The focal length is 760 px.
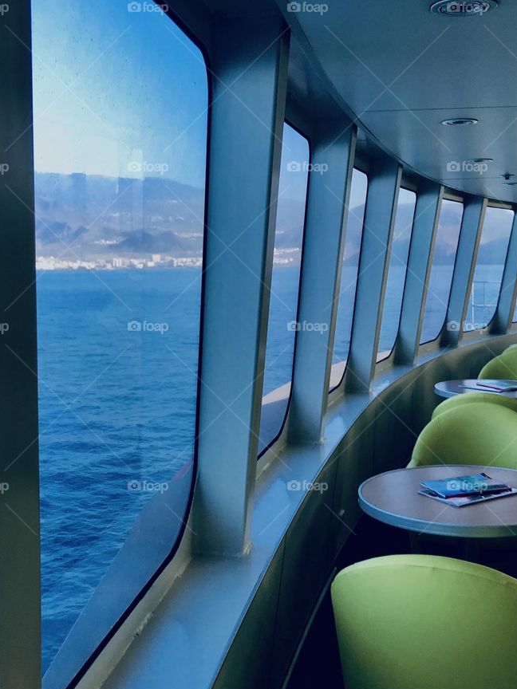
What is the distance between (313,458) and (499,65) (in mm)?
2531

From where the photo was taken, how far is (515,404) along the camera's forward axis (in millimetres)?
4857

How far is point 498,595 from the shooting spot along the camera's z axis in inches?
78.5

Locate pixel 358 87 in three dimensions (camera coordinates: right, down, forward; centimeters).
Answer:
(51, -130, 373)

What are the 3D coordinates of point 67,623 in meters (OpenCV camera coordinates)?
(-0.53, 0.77, 2.21)

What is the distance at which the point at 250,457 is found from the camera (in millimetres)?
3216

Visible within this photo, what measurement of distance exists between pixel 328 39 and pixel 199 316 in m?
1.25

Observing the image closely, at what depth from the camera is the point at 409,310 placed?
27.9ft

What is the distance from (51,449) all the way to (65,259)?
1.67 ft

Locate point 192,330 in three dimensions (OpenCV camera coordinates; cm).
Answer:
(-28, -6, 321)

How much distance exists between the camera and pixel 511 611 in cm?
200

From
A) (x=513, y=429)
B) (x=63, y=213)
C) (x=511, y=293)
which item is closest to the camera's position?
(x=63, y=213)

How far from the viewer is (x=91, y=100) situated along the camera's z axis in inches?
86.4

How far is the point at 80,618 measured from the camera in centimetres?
231

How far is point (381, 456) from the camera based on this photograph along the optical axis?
686 cm

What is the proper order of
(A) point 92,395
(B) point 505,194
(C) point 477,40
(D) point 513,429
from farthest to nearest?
1. (B) point 505,194
2. (D) point 513,429
3. (C) point 477,40
4. (A) point 92,395

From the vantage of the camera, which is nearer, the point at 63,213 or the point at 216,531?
the point at 63,213

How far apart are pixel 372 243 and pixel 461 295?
3.63 meters

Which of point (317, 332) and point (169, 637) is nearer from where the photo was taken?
point (169, 637)

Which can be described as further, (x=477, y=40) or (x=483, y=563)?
(x=483, y=563)

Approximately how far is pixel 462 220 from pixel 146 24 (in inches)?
302

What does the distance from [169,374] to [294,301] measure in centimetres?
208

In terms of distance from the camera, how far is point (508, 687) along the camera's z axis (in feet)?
6.76
